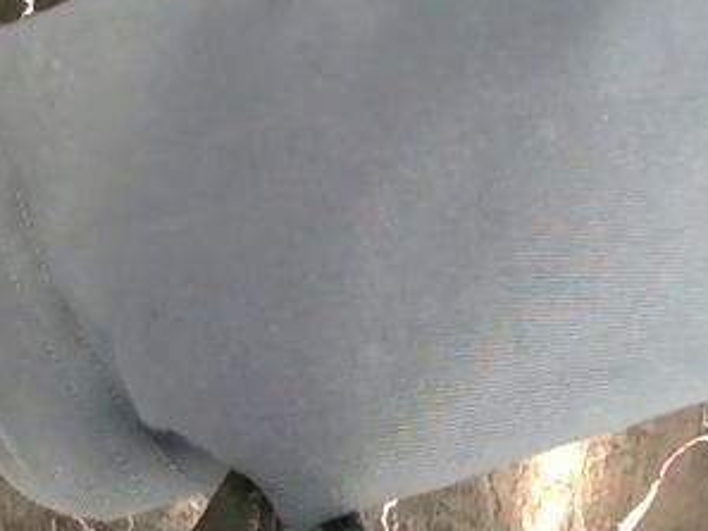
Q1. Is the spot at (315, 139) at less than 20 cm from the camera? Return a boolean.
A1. True

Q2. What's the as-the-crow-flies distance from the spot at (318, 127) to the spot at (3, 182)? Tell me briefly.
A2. The distance of the spot at (318, 127) from the spot at (3, 182) is about 5.7 cm.

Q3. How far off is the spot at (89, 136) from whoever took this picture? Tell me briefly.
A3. From where the picture was taken, the spot at (89, 136) is about 16.5 cm away.

